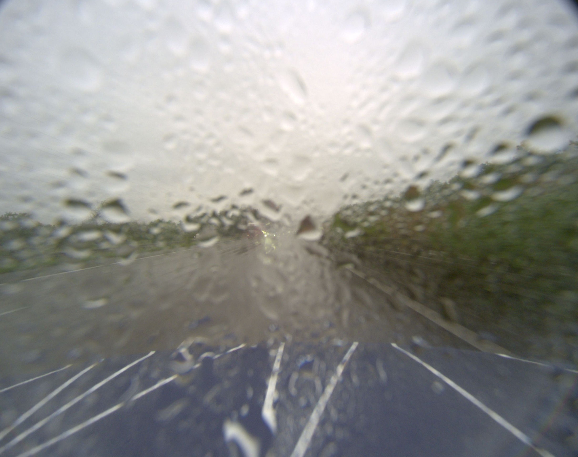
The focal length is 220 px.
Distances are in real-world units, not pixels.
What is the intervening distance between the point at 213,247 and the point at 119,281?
16.3m

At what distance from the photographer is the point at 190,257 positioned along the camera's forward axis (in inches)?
575

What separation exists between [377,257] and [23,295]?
11.5 meters

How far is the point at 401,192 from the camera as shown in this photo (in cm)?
6330

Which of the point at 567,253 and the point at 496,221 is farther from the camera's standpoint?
the point at 496,221

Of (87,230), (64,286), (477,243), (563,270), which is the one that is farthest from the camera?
(87,230)

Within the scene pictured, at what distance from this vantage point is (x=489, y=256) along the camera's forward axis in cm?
348

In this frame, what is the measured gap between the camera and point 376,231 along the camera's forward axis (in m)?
9.12

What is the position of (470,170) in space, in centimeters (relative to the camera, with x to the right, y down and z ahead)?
(5332, -1701, 6612)

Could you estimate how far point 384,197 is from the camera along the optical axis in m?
74.4

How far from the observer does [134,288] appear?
21.6 feet

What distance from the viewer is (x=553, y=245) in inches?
110

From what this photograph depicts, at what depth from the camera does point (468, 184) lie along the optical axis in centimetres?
4001

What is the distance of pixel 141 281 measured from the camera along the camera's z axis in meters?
7.61

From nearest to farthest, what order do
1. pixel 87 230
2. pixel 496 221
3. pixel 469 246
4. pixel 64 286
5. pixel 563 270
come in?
pixel 563 270 < pixel 496 221 < pixel 469 246 < pixel 64 286 < pixel 87 230

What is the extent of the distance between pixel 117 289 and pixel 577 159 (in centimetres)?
4249

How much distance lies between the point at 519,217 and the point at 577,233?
0.82 meters

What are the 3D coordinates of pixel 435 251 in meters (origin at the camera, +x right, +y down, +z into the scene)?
(3.17, 0.51, 4.83)

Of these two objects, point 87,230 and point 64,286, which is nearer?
point 64,286

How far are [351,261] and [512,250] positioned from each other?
22.4ft

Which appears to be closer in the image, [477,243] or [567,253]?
[567,253]

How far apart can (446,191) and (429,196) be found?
6415 millimetres

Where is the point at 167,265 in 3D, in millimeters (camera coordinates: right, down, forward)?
(-6508, 1992, 11281)
